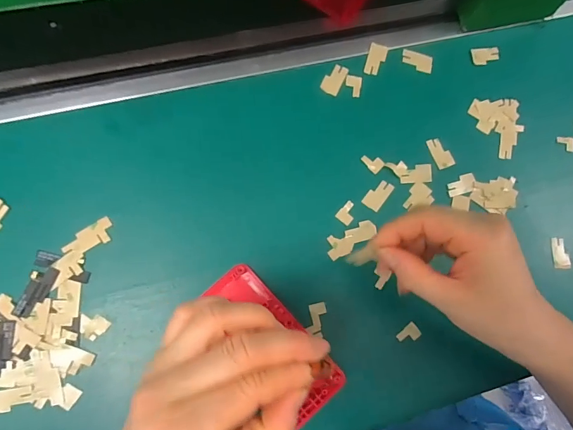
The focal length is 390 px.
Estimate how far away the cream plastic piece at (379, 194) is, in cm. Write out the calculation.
Opposite edges: (386, 181), (367, 207)
True size ≈ 2.7 cm
Apparent size = √((386 − 367)² + (207 − 181)²) = 32 px
Distance from the camera = focal length × true size / apparent size = 390 × 2.7 / 32 = 32.9 cm
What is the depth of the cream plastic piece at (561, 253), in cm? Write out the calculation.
Opposite edges: (557, 237), (563, 269)
True size ≈ 2.9 cm
Apparent size = √((563 − 557)² + (269 − 237)²) = 33 px
Distance from the camera = focal length × true size / apparent size = 390 × 2.9 / 33 = 34.3 cm
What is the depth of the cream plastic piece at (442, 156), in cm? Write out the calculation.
Opposite edges: (433, 139), (448, 168)
True size ≈ 2.8 cm
Apparent size = √((448 − 433)² + (168 − 139)²) = 33 px
Distance from the camera = focal length × true size / apparent size = 390 × 2.8 / 33 = 33.1 cm
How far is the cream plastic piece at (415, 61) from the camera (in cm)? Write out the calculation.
Opposite edges: (402, 57), (432, 65)
True size ≈ 2.8 cm
Apparent size = √((432 − 402)² + (65 − 57)²) = 31 px
Distance from the camera = focal length × true size / apparent size = 390 × 2.8 / 31 = 35.2 cm
